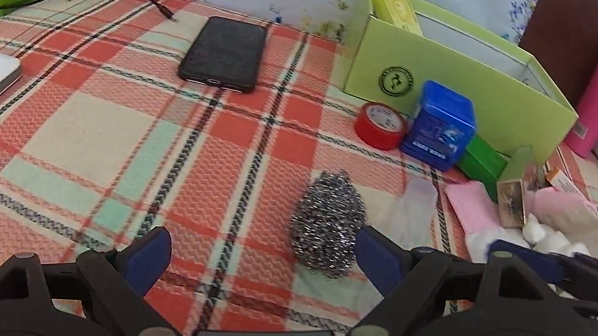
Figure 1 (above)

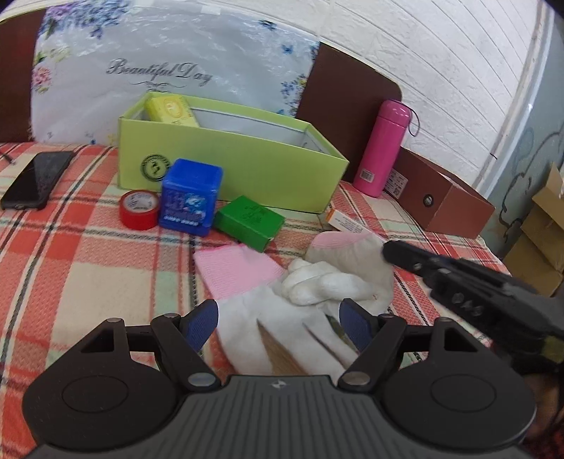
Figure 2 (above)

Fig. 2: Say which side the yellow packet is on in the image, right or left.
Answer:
left
